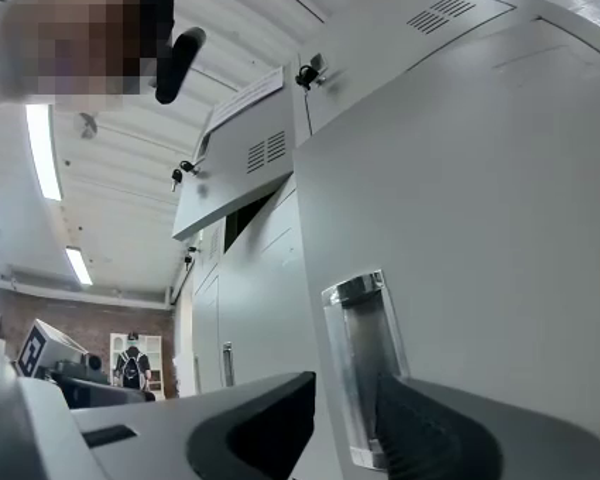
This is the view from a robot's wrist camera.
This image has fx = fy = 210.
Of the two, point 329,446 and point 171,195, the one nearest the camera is point 329,446.
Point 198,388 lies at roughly 478 millimetres from the camera.
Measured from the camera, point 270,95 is 428 millimetres away.
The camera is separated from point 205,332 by 466 millimetres.
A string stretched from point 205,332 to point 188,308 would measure 4066 millimetres.
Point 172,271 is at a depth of 3826 millimetres.
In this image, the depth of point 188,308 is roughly 3882 millimetres.
